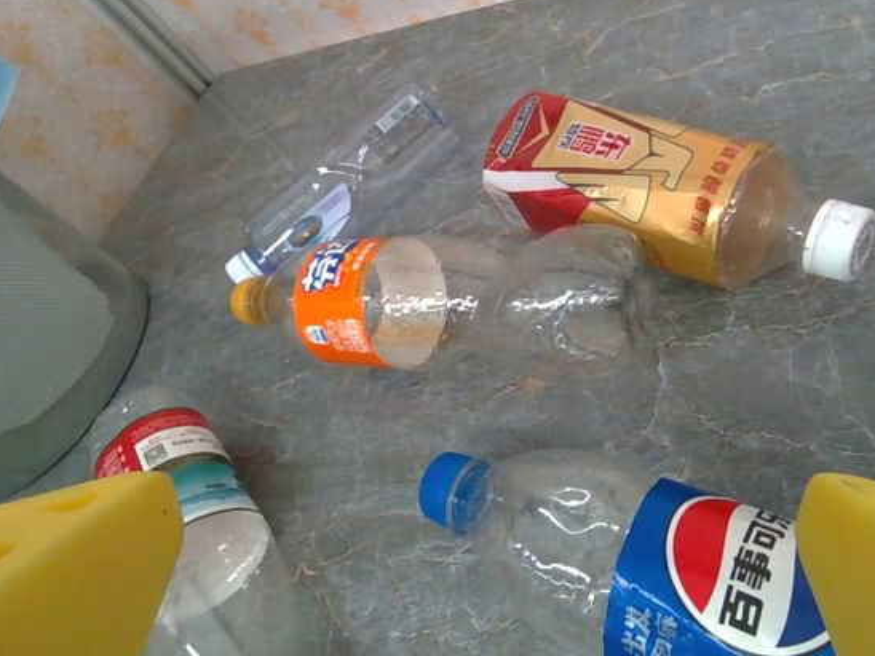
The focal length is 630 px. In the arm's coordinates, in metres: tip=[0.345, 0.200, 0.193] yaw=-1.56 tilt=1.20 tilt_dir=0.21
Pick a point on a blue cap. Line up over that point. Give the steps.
Blue cap: at (451, 495)
Spot straight below the gripper: (682, 634)
Offset right in the image ~ -0.083 m
Offset up in the image ~ 0.056 m
Image right, in the arm's axes = (cos(yaw), sin(yaw)) = (cos(-1.56), sin(-1.56)) = (0.011, -1.000)
Image up, in the arm's axes = (-sin(yaw), cos(yaw)) = (1.000, 0.011)
Move = offset right * image right + offset up * image up = -0.083 * (0.011, -1.000) + 0.056 * (1.000, 0.011) = (0.055, 0.084) m
Goal = tip + move = (0.345, 0.200) + (0.055, 0.084) = (0.400, 0.284) m
Distance to move = sqrt(0.055**2 + 0.084**2) = 0.100 m
Lined up before moving (within 0.02 m)? 0.100 >= 0.02, so no
